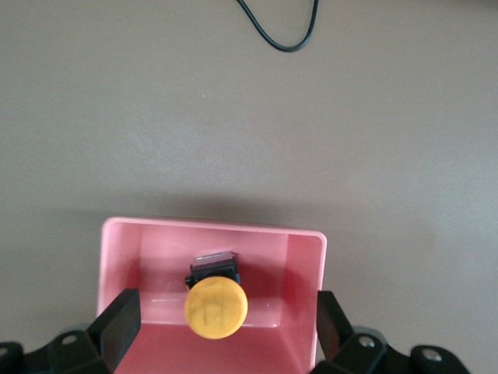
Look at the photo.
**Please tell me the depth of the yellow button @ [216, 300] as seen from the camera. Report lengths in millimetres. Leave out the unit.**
184

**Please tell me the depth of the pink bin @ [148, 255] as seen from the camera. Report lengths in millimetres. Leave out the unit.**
255

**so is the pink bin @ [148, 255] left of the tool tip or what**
Yes.

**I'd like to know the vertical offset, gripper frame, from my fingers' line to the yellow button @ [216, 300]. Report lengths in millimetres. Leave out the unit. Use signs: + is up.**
-11

